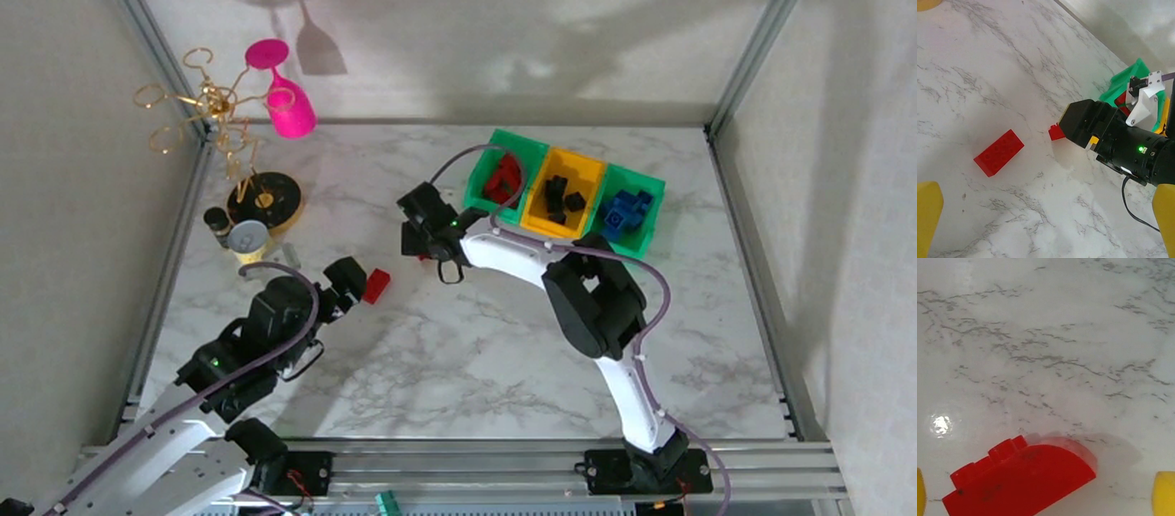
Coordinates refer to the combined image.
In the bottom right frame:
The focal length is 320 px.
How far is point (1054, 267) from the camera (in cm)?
14.0
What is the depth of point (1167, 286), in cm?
12.9
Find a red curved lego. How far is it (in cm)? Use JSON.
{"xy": [1020, 488], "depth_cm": 11.0}
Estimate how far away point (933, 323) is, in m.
0.15
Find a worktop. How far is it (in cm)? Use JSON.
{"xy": [1020, 287], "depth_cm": 14.1}
